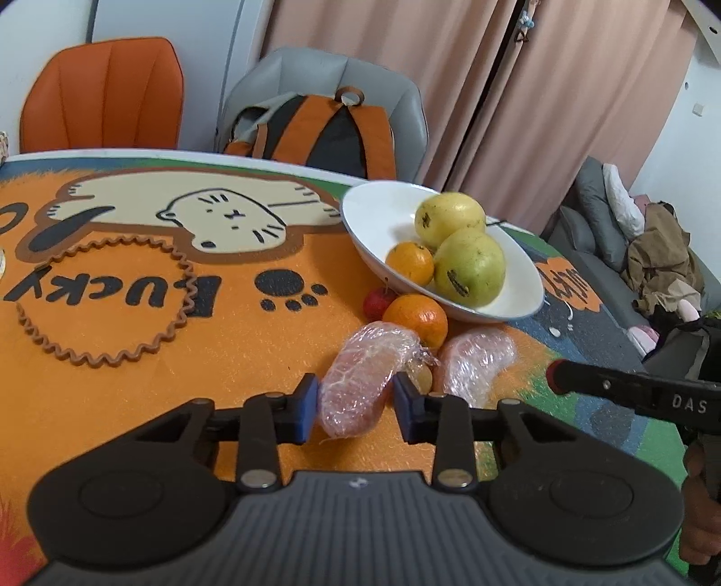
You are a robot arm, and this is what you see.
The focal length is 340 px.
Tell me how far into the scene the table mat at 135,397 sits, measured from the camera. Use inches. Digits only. 6
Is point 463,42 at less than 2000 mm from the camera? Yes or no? Yes
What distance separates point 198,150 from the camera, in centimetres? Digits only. 86
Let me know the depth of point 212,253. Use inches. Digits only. 10
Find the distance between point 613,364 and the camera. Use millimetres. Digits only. 303
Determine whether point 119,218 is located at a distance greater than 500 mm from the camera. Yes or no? No
